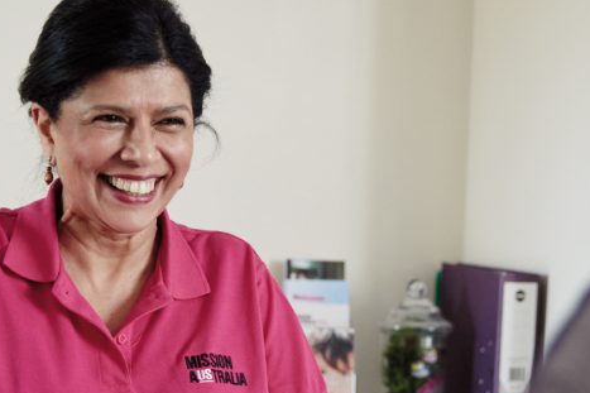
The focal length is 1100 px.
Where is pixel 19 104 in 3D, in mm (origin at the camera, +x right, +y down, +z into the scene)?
(-639, -213, 2558)

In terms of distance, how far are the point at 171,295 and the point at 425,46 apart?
138 cm

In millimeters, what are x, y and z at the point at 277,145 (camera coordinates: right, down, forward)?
(-46, -128, 2829)

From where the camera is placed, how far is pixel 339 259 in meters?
2.87

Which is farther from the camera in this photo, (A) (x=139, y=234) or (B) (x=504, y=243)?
(B) (x=504, y=243)

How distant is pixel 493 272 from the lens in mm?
2663

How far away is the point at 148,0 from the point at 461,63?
4.40 ft

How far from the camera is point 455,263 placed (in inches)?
116

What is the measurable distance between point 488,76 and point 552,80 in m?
0.29

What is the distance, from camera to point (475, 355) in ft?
8.88

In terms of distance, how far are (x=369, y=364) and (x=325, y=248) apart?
0.33 m

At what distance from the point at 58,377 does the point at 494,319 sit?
4.11 feet

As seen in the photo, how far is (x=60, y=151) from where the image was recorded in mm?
1855

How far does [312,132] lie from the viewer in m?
2.86

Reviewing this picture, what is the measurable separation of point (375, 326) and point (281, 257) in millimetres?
326

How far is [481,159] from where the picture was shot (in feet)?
9.66

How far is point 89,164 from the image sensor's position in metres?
1.82

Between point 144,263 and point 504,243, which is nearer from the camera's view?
point 144,263

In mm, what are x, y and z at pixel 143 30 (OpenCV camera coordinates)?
(-248, -269, 1818)

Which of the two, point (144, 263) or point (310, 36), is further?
point (310, 36)

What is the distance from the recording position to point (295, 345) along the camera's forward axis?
1885 millimetres
